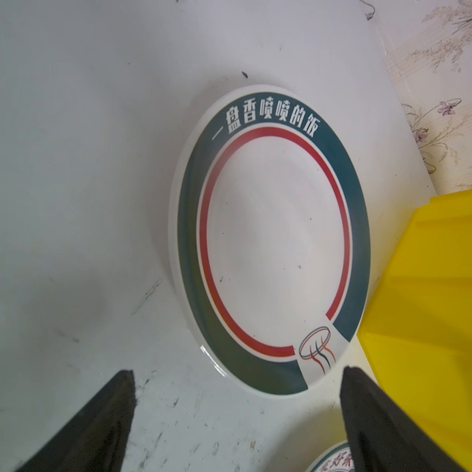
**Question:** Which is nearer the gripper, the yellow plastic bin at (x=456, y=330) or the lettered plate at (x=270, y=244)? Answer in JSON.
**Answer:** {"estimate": "lettered plate"}

